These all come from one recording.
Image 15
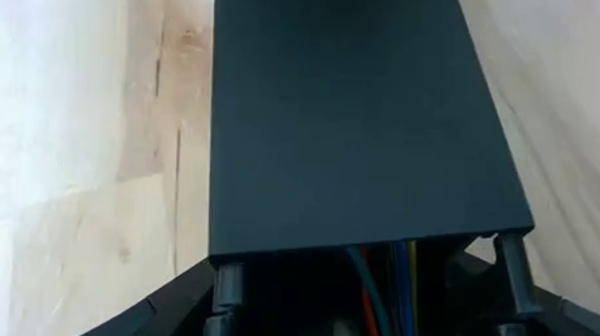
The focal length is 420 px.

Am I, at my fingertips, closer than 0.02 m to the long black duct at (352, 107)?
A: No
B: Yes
A: No
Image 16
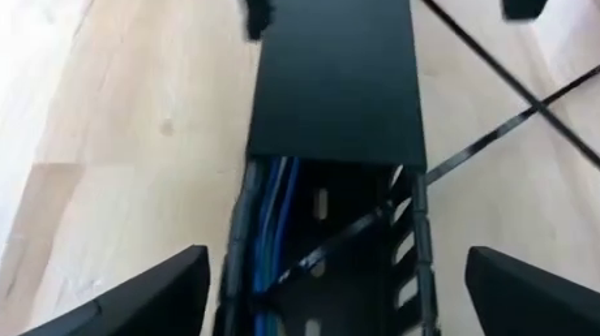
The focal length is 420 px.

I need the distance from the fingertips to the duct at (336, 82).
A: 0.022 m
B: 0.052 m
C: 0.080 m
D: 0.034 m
B: 0.052 m
